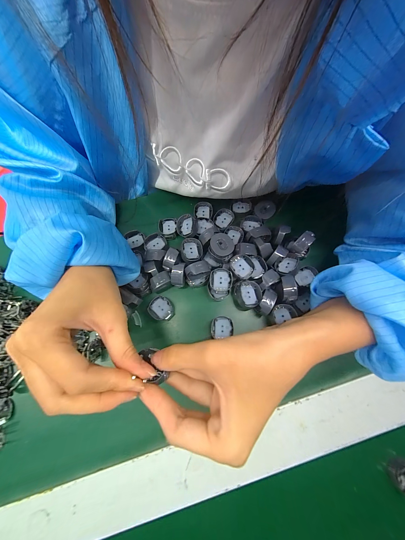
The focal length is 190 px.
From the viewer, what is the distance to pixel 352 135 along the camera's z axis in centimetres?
11.1

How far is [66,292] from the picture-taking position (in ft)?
0.435

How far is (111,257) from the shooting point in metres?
0.163

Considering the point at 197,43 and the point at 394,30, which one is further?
the point at 197,43

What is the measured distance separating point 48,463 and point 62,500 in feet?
0.111

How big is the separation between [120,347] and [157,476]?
0.484 ft

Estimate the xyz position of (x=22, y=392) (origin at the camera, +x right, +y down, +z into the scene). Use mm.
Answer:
(-198, 134, 205)

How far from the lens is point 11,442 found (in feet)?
0.622

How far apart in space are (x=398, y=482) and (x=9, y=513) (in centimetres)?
36.5

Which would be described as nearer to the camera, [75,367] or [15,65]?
[75,367]

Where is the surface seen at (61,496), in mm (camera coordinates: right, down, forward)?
(-133, 213, 176)

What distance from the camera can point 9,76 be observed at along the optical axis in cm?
15.1

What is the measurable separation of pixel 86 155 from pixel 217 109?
0.506ft

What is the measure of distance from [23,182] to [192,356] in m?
0.251

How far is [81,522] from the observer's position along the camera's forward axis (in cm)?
17.0

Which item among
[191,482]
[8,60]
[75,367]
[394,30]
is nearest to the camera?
[394,30]

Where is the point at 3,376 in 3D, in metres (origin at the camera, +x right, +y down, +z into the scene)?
(-0.221, 0.118, 0.208)

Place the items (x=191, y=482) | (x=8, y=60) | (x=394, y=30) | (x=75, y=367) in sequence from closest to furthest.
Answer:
(x=394, y=30) → (x=75, y=367) → (x=8, y=60) → (x=191, y=482)

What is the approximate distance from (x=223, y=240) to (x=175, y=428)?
169mm

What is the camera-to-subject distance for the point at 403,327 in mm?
116

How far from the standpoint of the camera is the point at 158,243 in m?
0.242

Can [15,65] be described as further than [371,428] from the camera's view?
No

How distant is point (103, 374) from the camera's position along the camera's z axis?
0.387ft
